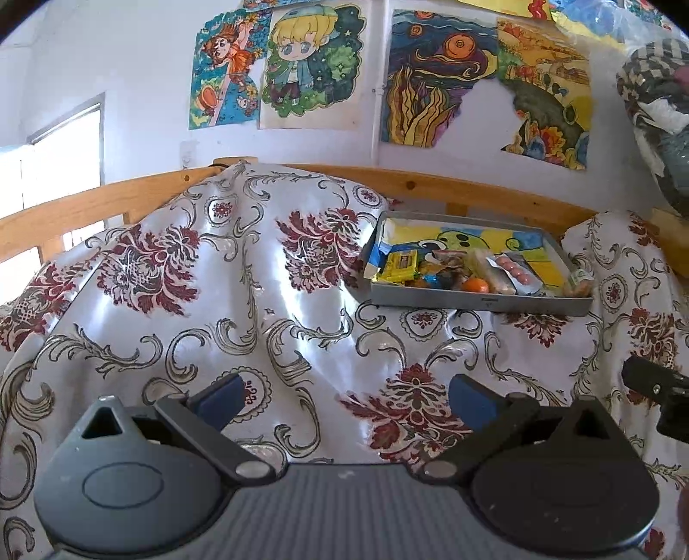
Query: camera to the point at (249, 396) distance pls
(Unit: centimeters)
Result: 29.4 cm.
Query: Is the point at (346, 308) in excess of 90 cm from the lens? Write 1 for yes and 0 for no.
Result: 0
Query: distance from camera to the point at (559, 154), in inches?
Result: 22.9 in.
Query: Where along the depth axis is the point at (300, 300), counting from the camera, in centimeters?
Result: 41.1 cm.
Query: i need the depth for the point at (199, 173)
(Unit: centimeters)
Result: 60.5 cm.
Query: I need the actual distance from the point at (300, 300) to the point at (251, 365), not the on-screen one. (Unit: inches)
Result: 4.5 in.
